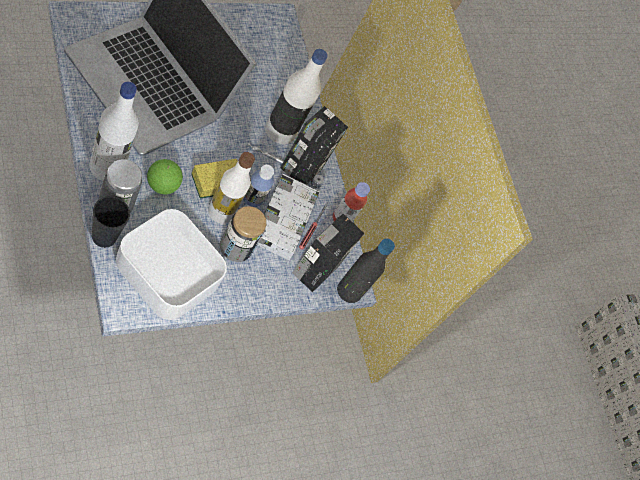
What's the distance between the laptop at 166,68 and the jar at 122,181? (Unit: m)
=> 0.41m
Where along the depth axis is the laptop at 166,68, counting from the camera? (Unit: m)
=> 2.40m
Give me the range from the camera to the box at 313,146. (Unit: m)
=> 2.26m
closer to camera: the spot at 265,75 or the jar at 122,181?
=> The jar at 122,181
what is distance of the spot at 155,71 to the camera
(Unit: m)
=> 2.39m
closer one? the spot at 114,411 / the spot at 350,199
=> The spot at 350,199
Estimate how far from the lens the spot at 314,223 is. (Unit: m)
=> 2.34m
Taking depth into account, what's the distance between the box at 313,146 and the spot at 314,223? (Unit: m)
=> 0.18m
